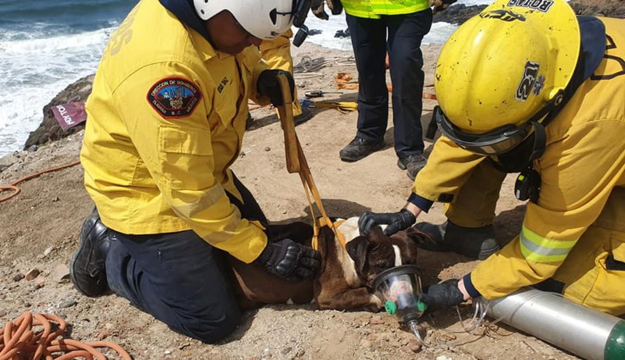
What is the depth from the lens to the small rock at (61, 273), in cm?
347.3
